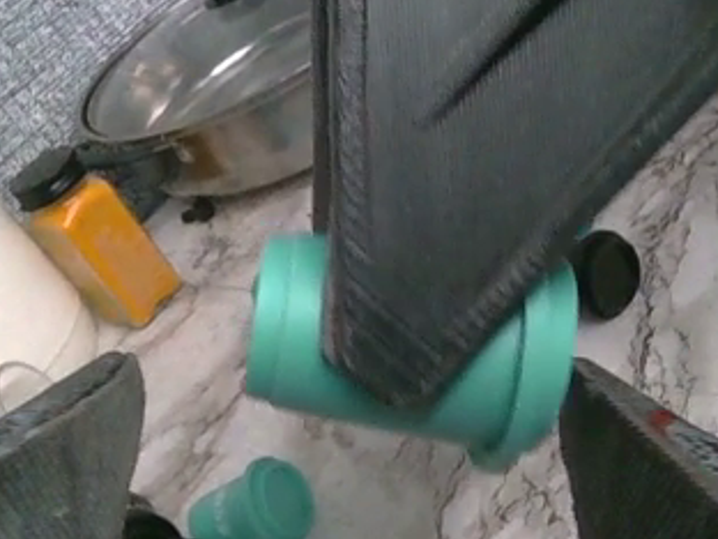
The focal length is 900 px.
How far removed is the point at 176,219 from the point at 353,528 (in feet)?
1.048

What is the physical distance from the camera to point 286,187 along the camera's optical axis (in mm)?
582

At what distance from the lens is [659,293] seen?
1.222 feet

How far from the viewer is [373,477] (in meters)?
0.366

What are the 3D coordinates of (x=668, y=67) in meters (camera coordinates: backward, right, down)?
(-0.110, 0.038, -0.025)

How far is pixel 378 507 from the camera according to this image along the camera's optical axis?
353mm

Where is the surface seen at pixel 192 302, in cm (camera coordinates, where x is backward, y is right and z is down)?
(-52.9, -9.8, 2.0)

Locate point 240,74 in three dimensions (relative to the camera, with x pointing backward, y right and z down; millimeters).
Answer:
(-683, -90, -147)

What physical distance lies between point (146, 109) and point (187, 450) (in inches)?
11.82

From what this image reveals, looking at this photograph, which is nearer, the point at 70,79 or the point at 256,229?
the point at 256,229

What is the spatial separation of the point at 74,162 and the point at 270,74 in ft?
0.714

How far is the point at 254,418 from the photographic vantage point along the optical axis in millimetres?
427

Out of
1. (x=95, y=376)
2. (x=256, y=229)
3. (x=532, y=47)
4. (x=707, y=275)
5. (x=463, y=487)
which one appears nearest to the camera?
(x=532, y=47)

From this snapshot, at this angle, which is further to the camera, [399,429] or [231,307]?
[231,307]

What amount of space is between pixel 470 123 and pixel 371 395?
0.119ft

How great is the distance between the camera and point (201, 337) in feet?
1.634

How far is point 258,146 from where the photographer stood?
1.769 ft

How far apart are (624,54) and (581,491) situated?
0.064 m

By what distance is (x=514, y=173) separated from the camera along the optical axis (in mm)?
111

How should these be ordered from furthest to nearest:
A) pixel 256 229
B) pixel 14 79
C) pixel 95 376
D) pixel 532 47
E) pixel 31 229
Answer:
pixel 14 79 > pixel 256 229 > pixel 31 229 > pixel 95 376 > pixel 532 47

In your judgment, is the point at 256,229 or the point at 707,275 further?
the point at 256,229

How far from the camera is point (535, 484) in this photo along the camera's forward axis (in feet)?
1.079

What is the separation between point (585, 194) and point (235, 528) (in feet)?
0.883
